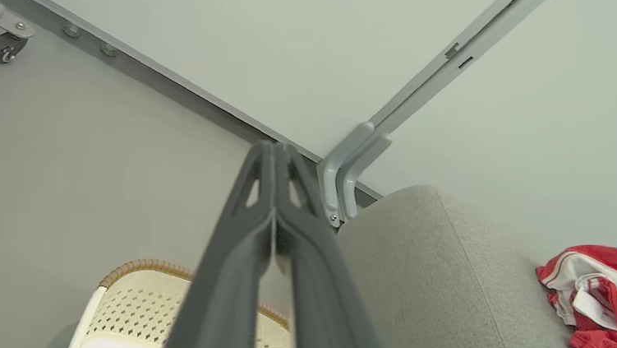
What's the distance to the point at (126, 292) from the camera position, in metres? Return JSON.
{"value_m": 0.470}
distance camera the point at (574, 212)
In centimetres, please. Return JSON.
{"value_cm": 128.0}
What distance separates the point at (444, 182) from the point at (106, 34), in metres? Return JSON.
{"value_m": 0.915}
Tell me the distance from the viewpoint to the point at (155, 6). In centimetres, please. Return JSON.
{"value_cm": 73.5}
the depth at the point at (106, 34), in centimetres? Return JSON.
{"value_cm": 76.3}
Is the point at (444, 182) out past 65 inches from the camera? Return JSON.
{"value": false}
